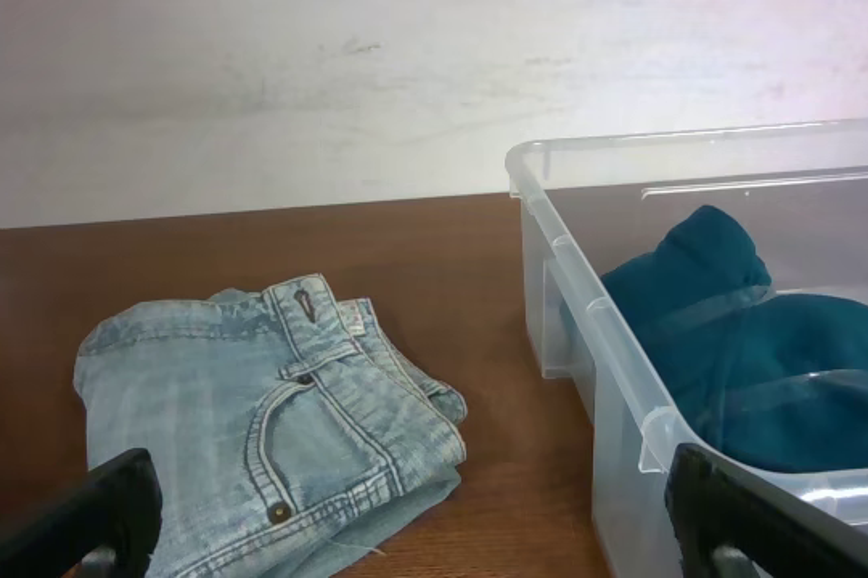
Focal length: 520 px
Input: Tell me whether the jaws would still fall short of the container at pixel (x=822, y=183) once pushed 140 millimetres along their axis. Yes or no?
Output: Yes
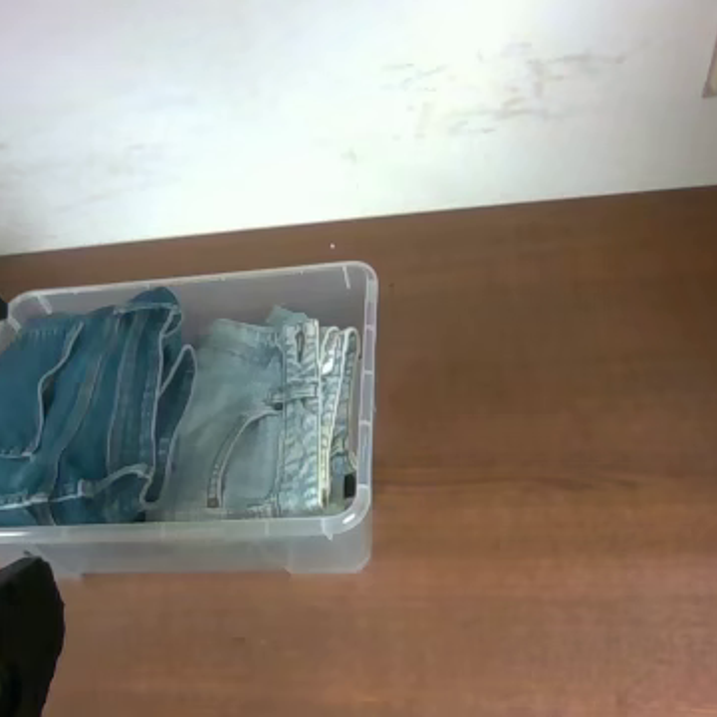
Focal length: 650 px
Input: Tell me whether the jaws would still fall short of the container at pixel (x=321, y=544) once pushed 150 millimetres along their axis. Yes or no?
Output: Yes
